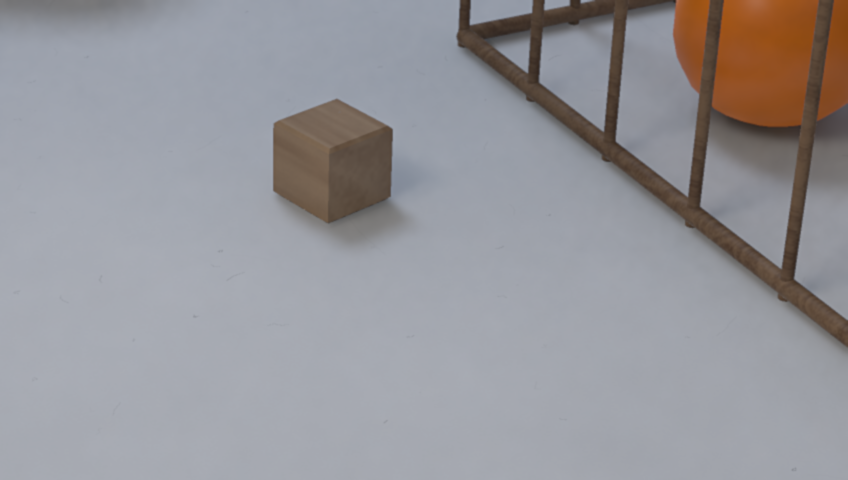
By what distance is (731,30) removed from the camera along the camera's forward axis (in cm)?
70.6

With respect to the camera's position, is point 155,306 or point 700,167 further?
point 700,167

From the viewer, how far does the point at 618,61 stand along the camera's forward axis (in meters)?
0.696

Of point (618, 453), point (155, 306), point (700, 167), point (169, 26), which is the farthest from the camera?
point (169, 26)

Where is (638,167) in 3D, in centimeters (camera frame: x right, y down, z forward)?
(6.9, -2.3, 69.8)

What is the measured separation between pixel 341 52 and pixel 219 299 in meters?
0.172

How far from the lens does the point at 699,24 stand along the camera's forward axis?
715 millimetres

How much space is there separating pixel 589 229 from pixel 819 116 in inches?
3.97

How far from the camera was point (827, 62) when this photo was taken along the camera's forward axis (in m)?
0.705

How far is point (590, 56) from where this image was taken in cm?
78.4

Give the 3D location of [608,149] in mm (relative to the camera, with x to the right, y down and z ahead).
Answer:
(60, -29, 710)

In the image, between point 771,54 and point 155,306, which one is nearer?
point 155,306

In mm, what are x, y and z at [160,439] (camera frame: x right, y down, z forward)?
(-69, 52, 571)

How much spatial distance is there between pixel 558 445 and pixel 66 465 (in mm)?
128

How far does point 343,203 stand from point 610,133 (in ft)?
0.315

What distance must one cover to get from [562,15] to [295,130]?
167 mm

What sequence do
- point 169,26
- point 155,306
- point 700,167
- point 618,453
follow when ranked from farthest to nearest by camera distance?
point 169,26, point 700,167, point 155,306, point 618,453

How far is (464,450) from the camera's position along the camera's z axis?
572mm

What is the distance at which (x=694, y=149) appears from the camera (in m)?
0.666

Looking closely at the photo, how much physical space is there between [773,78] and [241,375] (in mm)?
215

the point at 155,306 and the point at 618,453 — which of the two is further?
the point at 155,306

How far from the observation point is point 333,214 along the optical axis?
67.1cm

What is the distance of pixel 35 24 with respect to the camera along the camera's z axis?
2.592ft
